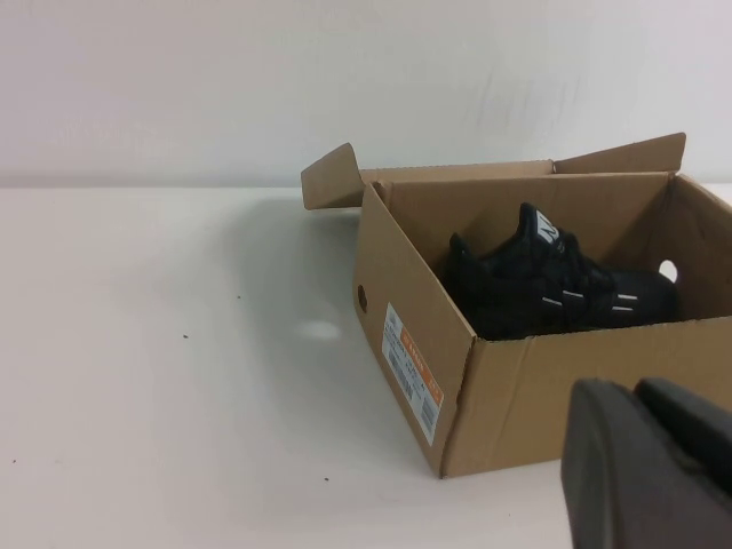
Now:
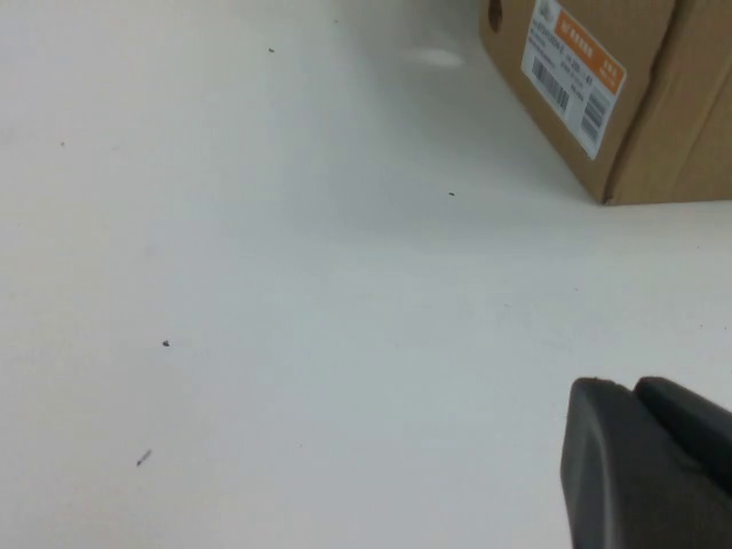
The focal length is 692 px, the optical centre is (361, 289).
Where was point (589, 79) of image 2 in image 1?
[423, 386]
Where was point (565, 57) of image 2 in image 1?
[408, 361]
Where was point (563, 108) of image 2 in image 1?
[409, 397]
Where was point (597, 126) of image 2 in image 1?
[430, 423]
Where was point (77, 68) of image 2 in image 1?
[25, 375]
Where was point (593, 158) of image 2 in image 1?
[430, 445]
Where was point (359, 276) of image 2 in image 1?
out of view
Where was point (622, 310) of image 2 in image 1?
out of view
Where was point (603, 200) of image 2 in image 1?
[440, 476]
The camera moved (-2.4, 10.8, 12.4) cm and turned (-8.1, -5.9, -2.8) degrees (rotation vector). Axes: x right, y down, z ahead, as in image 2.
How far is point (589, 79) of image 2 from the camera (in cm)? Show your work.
In image 1: (423, 386)
Lens distortion: small
Corrected for the turn = (423, 386) rotated by (8.1, 5.9, 2.8) degrees = (492, 293)
Parallax in y = 293 - 79 = 214 px
Pixels from centre = 293 - 289 = 4 px
Depth = (focal length * move down - pixels from centre * move ahead) / parallax = (692 * 10.8 - 4 * 12.4) / 214 = (7473.6 - 49.6) / 214 = 7424 / 214 = 34.7 cm
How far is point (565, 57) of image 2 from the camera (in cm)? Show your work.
In image 1: (408, 361)
Lens distortion: small
Corrected for the turn = (408, 361) rotated by (8.1, 5.9, 2.8) degrees = (479, 267)
Parallax in y = 267 - 57 = 210 px
Pixels from centre = 267 - 289 = -22 px
Depth = (focal length * move down - pixels from centre * move ahead) / parallax = (692 * 10.8 - (-22) * 12.4) / 210 = (7473.6 - (-272.8)) / 210 = 7746.4 / 210 = 36.9 cm
